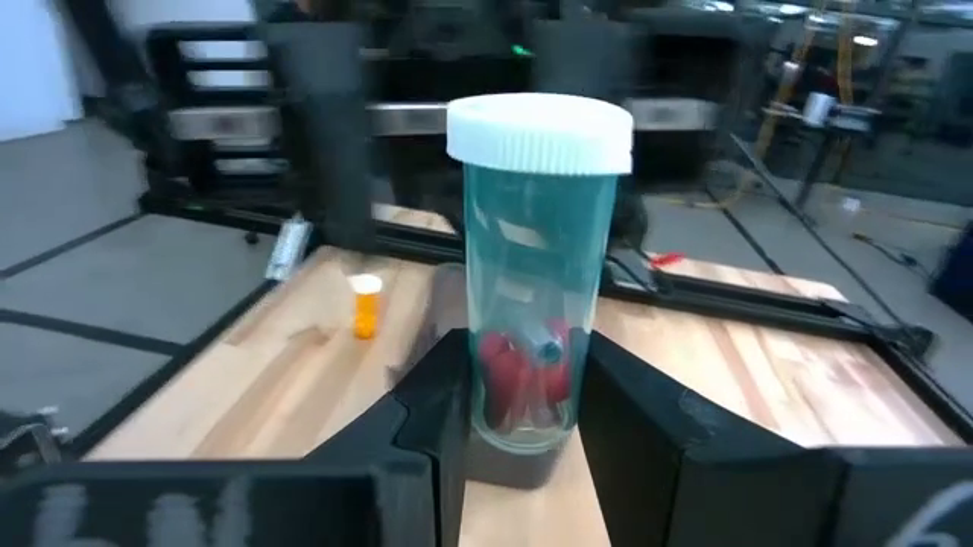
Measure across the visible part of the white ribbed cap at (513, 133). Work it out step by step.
Real size ≈ 2.8 cm
Edges: (447, 133), (631, 133)
Apparent size = 631 - 447 = 184 px
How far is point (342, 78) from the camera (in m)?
0.122
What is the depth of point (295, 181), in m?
0.142
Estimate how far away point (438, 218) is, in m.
0.791
